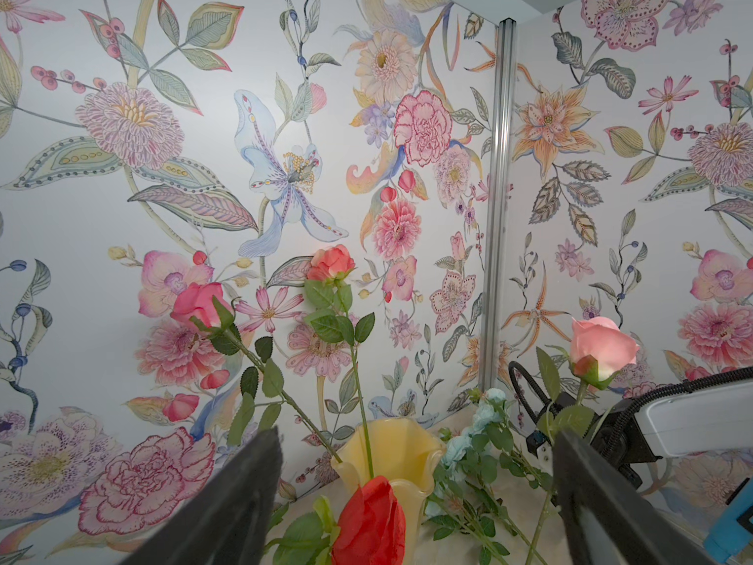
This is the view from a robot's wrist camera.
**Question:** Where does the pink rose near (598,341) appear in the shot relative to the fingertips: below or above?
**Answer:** above

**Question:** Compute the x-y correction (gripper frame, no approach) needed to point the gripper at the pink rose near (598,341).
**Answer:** 16.6 centimetres right / 11.1 centimetres down

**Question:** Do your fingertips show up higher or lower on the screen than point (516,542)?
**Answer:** higher

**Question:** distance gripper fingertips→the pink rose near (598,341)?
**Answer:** approx. 26.8 centimetres

